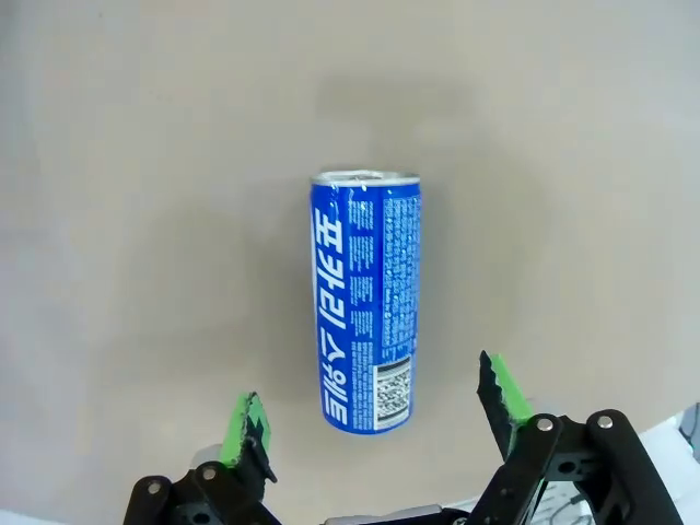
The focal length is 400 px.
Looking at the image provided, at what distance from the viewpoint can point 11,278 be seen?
212 millimetres

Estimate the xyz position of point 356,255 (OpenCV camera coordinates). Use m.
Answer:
(0.002, -0.005, 0.161)

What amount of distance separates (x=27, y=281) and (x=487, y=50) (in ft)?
1.071

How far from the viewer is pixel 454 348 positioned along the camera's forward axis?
237 millimetres

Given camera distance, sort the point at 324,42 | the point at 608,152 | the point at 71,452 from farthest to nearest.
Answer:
the point at 71,452 > the point at 608,152 > the point at 324,42

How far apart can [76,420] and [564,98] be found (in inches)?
16.41

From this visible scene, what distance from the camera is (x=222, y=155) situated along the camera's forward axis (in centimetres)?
19.5

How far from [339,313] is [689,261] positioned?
271 mm

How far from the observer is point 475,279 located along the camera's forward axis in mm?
222

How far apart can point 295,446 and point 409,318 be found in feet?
0.484

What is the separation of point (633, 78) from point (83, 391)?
1.441 feet

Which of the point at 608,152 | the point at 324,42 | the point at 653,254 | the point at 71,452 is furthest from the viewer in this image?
the point at 71,452

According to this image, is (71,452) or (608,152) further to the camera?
(71,452)

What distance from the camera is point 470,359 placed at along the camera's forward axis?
0.241 m

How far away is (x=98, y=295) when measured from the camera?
0.219m

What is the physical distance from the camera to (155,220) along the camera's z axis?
0.672ft

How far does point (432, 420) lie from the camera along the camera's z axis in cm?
25.7

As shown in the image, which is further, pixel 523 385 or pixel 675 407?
pixel 675 407

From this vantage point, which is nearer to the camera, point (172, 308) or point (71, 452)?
point (172, 308)

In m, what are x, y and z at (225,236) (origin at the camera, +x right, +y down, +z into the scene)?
(-0.068, -0.017, 0.210)

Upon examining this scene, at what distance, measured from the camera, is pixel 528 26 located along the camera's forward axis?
175 millimetres

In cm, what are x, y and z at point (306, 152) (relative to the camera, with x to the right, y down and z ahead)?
(-2.2, -5.9, 19.7)

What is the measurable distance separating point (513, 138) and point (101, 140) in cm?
23.2
